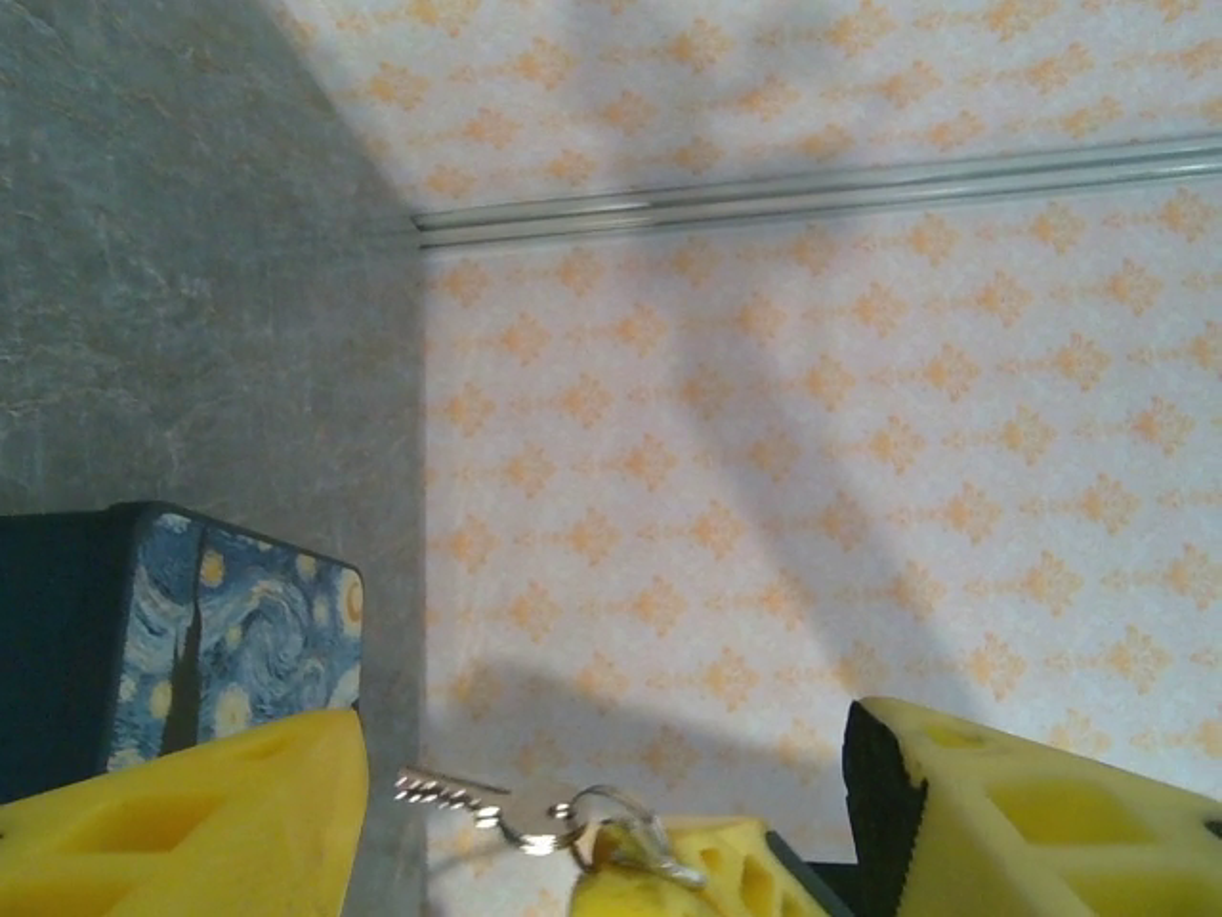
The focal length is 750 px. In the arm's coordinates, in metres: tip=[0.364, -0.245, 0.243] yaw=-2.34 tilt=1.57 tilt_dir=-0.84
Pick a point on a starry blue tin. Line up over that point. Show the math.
Starry blue tin: pixel (212, 629)
Spot straight below the gripper: left of the picture
Offset right in the picture ≈ 0.091 m
Offset up in the picture ≈ 0.132 m
Picture right, in the arm's axes = (cos(yaw), sin(yaw)) = (cos(-2.34), sin(-2.34)) = (-0.696, -0.718)
Picture up, in the arm's axes = (-sin(yaw), cos(yaw)) = (0.718, -0.696)
Move = offset right × picture right + offset up × picture up = 0.091 × (-0.696, -0.718) + 0.132 × (0.718, -0.696) = (0.031, -0.157) m
Goal = tip + move = (0.364, -0.245) + (0.031, -0.157) = (0.395, -0.402) m
Length of the move = √(0.031² + (-0.157)²) = 0.160 m
Lined up before moving (within 0.02 m)? 0.160 ≥ 0.02, so no
